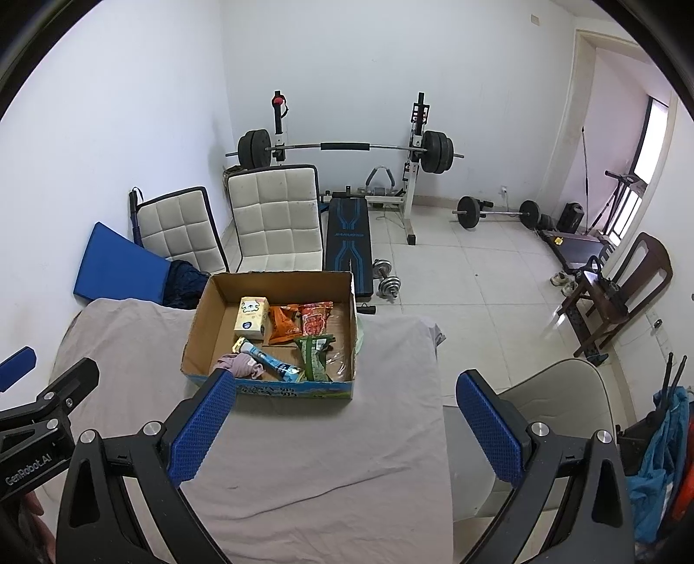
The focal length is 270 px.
The point at x=399, y=365 — depth? Tell me briefly.
=> The camera is separated from the point at x=399, y=365 by 553 mm.
What is the depth value of the point at x=314, y=351? Tell me briefly.
=> From the viewpoint of this photo, the point at x=314, y=351 is 505 mm away.
For this image, determine the depth of the point at x=549, y=423. Tell me briefly.
=> In camera coordinates, the point at x=549, y=423 has a depth of 468 mm.
So how far away from us is the point at x=241, y=203 in this picture? Tell me briefly.
=> The depth of the point at x=241, y=203 is 1053 mm.
How far is the point at x=270, y=359 from me, looking through this camera? Tell me briefly.
=> The distance between the lens and the point at x=270, y=359 is 526 mm.
What's the range from the camera to the point at x=242, y=145? Tell me briefly.
=> The point at x=242, y=145 is at a depth of 1502 mm.
Report the depth value at the point at x=223, y=459. Tell me briefly.
=> The range from the camera to the point at x=223, y=459 is 404 mm.
